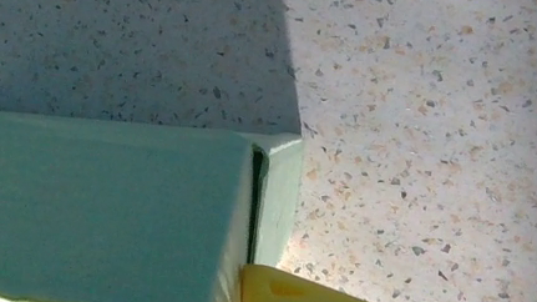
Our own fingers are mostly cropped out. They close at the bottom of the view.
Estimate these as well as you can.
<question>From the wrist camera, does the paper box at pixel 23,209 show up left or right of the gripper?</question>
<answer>left</answer>
